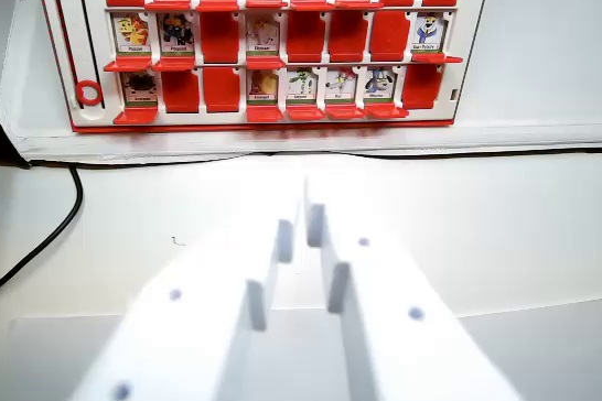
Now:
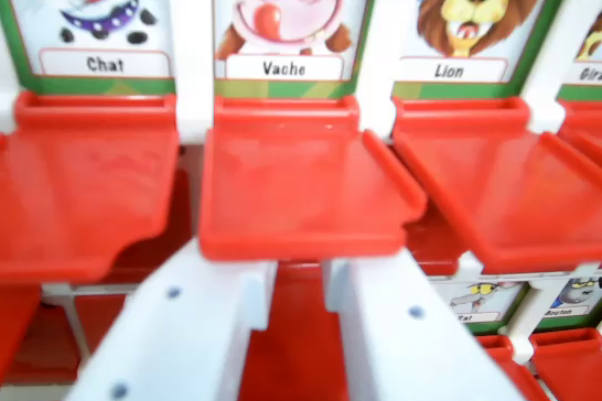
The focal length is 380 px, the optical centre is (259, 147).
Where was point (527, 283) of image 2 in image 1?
[354, 77]
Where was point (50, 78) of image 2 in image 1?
out of view
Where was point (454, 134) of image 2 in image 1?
[304, 5]
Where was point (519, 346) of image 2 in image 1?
[358, 105]
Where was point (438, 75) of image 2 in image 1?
out of view
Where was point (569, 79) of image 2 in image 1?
out of view
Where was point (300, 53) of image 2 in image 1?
out of view
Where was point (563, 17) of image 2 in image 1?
out of view
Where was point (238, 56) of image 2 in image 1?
out of view
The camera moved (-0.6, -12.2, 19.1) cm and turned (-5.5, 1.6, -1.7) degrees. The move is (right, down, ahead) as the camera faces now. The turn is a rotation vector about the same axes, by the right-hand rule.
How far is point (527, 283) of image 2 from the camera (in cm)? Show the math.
Same point in image 1: (354, 77)
Lens distortion: small
Without the rotation = (354, 77) rotated by (5.5, -1.6, 1.7) degrees = (347, 42)
Shift in y = 42 - 283 = -241 px
Pixels from centre = 42 - 147 = -105 px
Depth = (focal length * move down - pixels from centre * move ahead) / shift = (380 * (-12.2) - (-105) * 19.1) / (-241) = (-4636 - (-2005.5)) / (-241) = -2630.5 / (-241) = 10.9 cm
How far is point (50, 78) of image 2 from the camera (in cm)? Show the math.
Same point in image 1: out of view, so can't triangulate
Depth ≈ 6.7 cm
